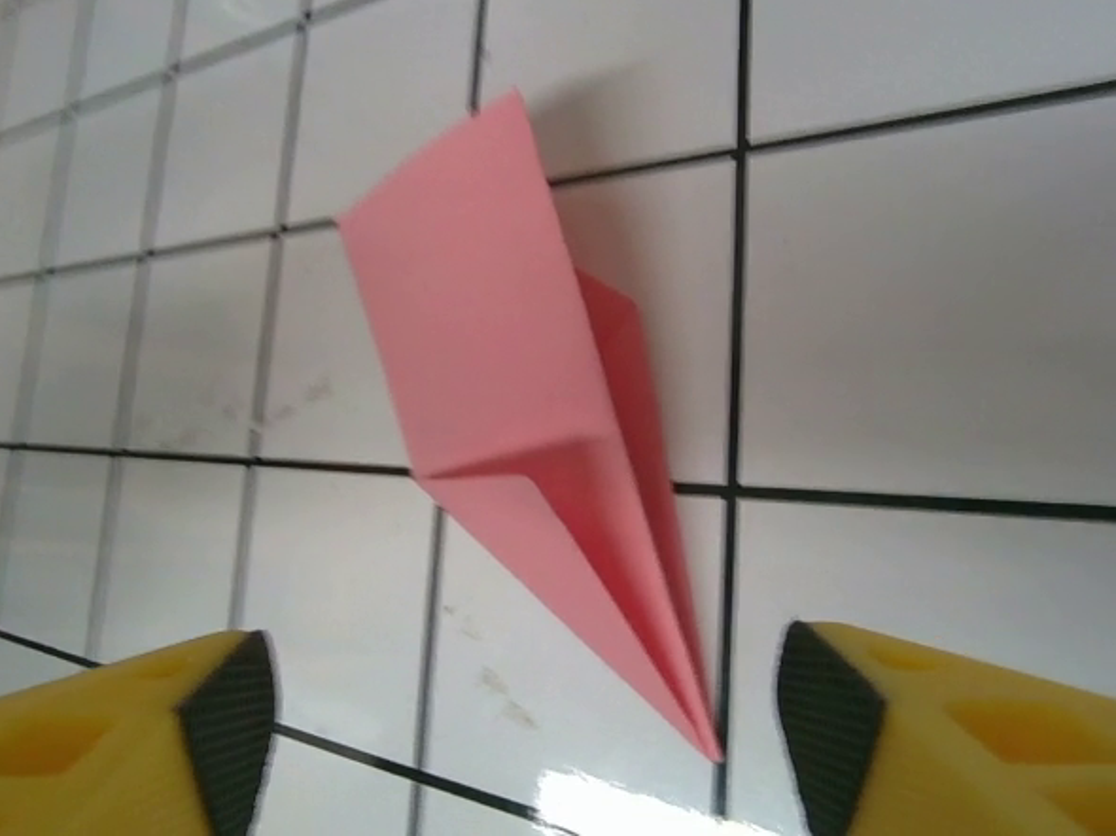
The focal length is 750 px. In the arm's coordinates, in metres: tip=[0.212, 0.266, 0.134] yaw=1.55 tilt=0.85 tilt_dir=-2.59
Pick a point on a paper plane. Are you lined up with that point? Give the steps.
Paper plane: pixel (475, 347)
Going straight down, the gripper lands at: (778, 603)
Offset right in the image ≈ -0.078 m
Offset up in the image ≈ 0.077 m
Image right, in the arm's axes = (cos(yaw), sin(yaw)) = (cos(1.55), sin(1.55)) = (0.021, 1.000)
Image up, in the arm's axes = (-sin(yaw), cos(yaw)) = (-1.000, 0.021)
Move = offset right × image right + offset up × image up = -0.078 × (0.021, 1.000) + 0.077 × (-1.000, 0.021) = (-0.079, -0.076) m
New position = tip + move = (0.212, 0.266) + (-0.079, -0.076) = (0.133, 0.190) m
Distance to move = √((-0.079)² + (-0.076)²) = 0.110 m
Lined up (within 0.02 m)? 0.110 ≥ 0.02, so no
